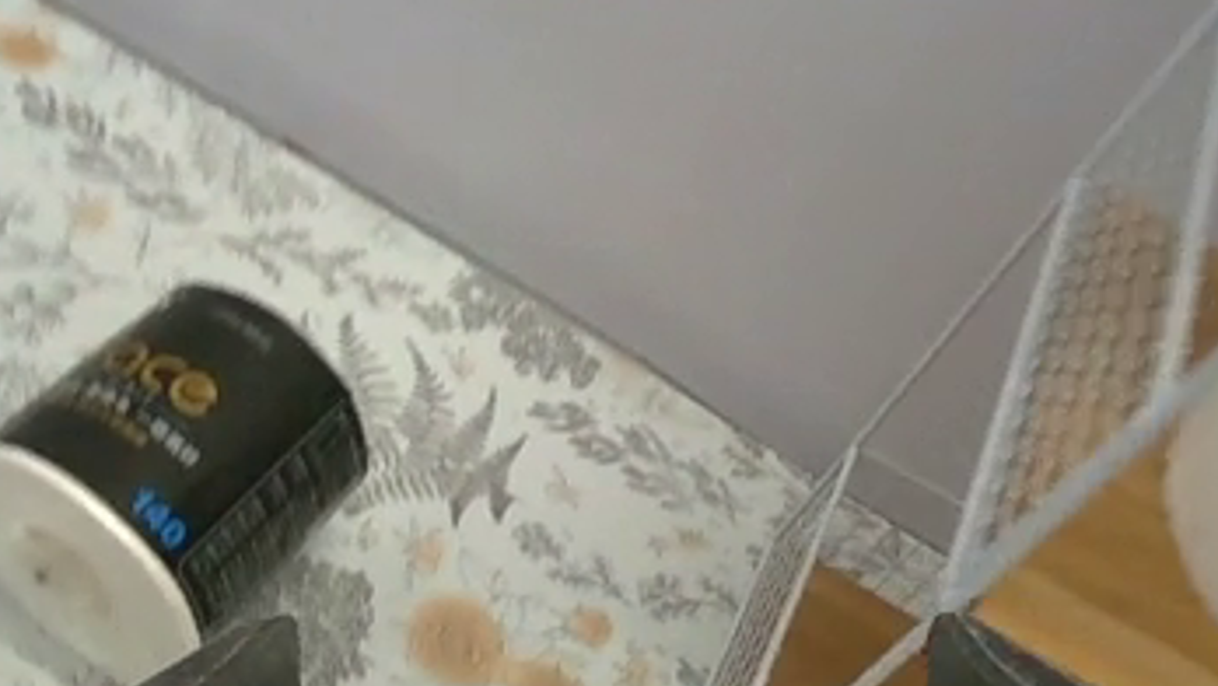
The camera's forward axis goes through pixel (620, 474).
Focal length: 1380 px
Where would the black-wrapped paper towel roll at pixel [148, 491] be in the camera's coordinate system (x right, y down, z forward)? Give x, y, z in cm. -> (-14.6, 0.6, 42.5)
